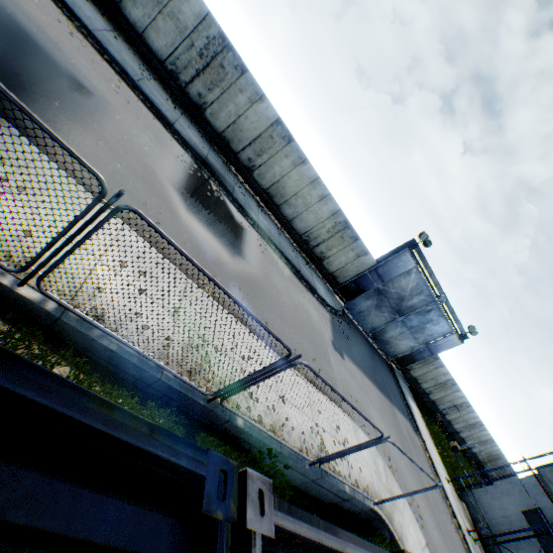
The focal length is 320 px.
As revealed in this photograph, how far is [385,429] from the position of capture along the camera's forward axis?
52.9 feet

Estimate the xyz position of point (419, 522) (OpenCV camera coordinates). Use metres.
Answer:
(5.94, 10.25, 13.35)

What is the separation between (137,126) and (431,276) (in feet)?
66.0

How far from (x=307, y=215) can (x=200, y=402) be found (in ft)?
47.4

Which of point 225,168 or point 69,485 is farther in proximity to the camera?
point 225,168

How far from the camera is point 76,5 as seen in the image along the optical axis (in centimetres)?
1081

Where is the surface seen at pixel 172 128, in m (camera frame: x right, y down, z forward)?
(-4.20, -5.99, 12.72)

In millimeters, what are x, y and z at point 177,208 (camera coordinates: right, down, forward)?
(-3077, -2113, 9776)

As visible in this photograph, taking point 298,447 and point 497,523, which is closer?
point 298,447

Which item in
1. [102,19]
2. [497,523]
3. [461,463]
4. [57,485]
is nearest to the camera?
[57,485]

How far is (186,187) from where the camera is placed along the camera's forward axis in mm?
11134

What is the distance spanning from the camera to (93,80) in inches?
373

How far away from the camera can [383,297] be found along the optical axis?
75.5ft

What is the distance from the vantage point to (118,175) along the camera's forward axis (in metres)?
7.99

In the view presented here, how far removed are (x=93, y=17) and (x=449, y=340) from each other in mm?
29212

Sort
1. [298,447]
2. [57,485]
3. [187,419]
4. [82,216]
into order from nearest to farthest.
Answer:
[57,485], [82,216], [187,419], [298,447]

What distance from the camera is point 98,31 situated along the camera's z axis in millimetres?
11242

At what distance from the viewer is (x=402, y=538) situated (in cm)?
1062

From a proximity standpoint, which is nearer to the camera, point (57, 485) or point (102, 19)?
point (57, 485)

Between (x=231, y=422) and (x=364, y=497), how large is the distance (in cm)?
617

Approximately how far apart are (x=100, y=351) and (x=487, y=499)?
27.5 metres

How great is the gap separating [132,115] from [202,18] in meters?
6.13

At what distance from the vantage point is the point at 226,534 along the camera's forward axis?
1.49 m
